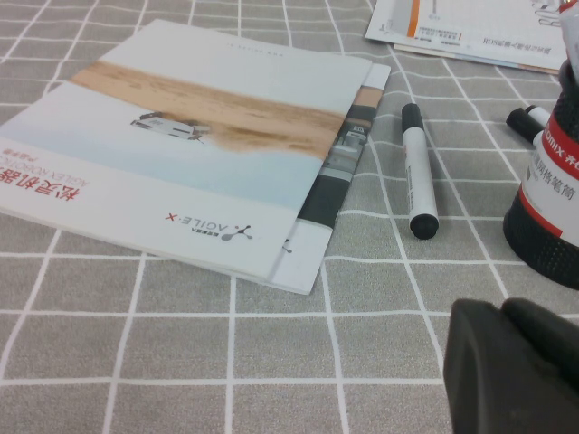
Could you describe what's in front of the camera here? A grey surface marked with a grid of pale lines holds some printed brochures or booklets, the nearest showing a vehicle on sandy ground. To the right are a white pen with black ends and a black, white and red cylindrical container, with another dark-ended item partly hidden behind it. A dark, rounded part of what is probably the gripper pokes in at the lower right.
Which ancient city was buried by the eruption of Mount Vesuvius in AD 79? Pompeii
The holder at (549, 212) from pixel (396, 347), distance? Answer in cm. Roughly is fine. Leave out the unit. 10
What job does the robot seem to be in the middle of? Possibly tidying or picking up desk items; it isn't clear
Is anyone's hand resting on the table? No, no hand is visible.
